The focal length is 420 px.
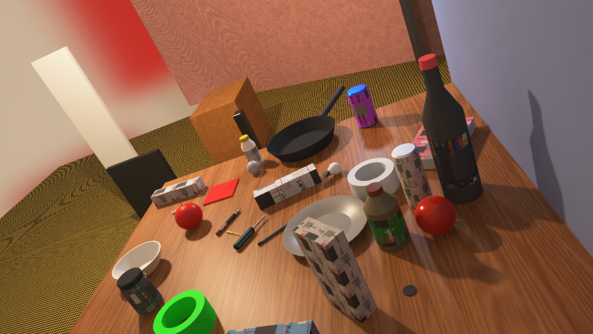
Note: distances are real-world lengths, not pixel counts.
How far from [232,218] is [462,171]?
0.618 m

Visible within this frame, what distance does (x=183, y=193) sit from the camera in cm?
140.8

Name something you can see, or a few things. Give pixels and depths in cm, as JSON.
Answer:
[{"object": "tile", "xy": [221, 191], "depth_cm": 133.4}, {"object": "pan", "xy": [305, 135], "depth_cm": 144.9}, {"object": "screwdriver", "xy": [245, 236], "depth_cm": 103.9}, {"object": "bottle", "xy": [386, 219], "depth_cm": 77.1}]

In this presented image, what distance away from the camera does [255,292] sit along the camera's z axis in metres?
0.869

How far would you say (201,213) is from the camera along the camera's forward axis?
1.200 m

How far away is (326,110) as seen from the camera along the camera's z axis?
1.450m

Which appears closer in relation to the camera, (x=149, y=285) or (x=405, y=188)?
(x=405, y=188)

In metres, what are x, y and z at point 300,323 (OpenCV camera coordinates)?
(0.006, 0.258, 0.698)

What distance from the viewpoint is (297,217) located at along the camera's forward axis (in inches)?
39.82

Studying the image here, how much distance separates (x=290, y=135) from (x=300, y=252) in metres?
0.645

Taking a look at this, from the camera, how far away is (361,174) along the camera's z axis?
3.395ft

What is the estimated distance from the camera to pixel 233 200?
1261 millimetres

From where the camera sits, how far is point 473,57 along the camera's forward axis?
3.156 ft

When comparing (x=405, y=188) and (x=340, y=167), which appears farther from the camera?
(x=340, y=167)

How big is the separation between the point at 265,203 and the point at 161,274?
319 mm

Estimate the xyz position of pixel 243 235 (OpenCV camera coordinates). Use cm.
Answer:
(-13.1, 16.8, 103.9)

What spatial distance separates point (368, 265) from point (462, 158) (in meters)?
0.267

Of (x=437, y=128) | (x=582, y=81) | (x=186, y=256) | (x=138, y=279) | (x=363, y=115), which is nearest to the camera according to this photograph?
(x=582, y=81)
